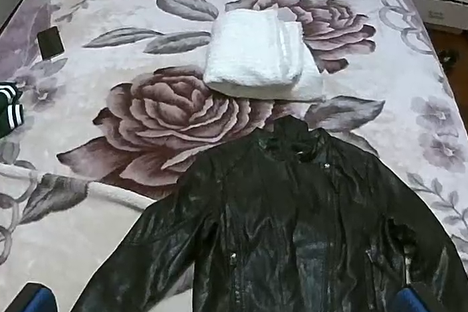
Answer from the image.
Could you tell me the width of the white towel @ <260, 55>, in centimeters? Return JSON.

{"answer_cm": 35.4}

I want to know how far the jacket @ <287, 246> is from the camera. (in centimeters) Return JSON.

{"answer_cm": 98.0}

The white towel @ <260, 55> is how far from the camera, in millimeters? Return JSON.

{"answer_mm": 1264}

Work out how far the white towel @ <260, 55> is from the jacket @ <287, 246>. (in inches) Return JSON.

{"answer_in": 24.1}

